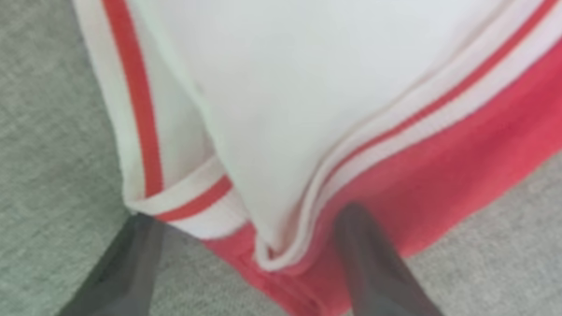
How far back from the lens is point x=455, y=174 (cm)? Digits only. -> 9.9
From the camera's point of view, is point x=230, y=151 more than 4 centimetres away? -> yes
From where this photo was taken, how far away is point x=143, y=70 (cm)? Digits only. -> 8.1
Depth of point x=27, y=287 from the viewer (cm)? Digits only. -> 9.0
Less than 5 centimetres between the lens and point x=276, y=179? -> no
